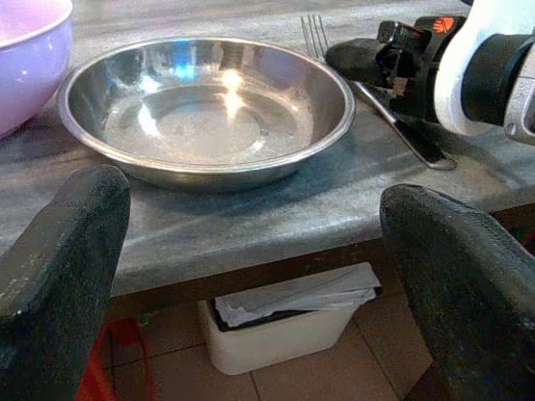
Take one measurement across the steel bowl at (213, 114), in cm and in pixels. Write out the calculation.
Actual size ≈ 14.9 cm
Edge pixels: (60, 114), (354, 114)
Size in pixels = 354 - 60 = 294 px
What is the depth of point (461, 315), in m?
0.069
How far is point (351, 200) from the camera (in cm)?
20.3
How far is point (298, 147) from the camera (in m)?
0.222
